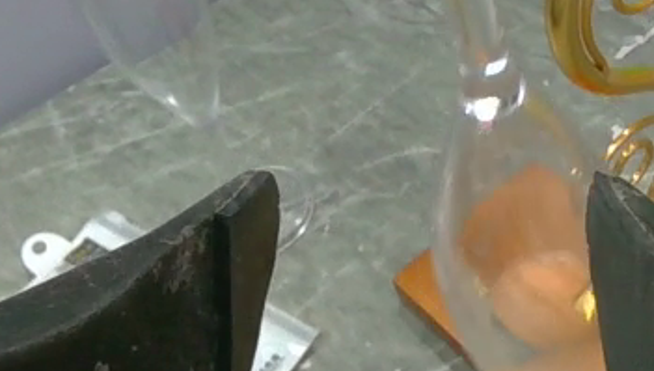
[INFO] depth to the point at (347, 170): 0.503 m
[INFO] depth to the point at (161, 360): 0.101 m
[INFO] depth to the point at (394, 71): 0.546 m
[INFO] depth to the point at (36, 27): 0.610 m
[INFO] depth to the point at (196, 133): 0.559 m
